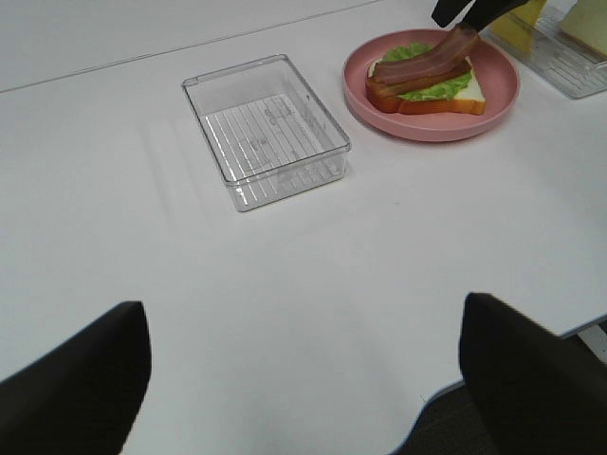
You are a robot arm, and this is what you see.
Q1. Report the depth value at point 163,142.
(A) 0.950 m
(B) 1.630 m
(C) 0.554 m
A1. C

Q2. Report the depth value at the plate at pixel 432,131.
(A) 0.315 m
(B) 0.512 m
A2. B

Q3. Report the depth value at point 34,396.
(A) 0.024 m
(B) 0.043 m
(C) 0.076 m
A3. C

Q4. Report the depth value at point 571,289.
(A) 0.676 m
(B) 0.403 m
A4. B

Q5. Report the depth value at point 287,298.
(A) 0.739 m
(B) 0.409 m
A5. B

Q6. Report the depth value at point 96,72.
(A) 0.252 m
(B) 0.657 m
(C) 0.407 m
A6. B

